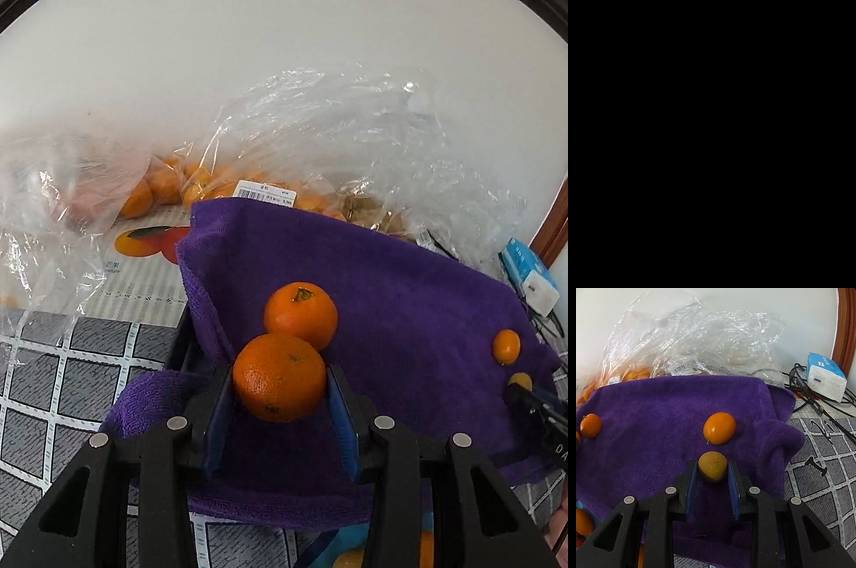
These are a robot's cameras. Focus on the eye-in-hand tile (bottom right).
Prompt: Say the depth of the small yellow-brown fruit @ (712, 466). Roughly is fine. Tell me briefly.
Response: It's about 4 inches away.

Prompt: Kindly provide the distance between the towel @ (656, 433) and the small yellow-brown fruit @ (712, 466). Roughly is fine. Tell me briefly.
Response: ~4 inches

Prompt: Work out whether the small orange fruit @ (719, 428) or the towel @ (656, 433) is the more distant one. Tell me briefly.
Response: I think the towel.

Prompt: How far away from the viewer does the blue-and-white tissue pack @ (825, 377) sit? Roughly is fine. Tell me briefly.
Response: Somewhere near 7 inches.

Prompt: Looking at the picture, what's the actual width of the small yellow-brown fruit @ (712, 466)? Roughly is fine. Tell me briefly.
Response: roughly 1 inch

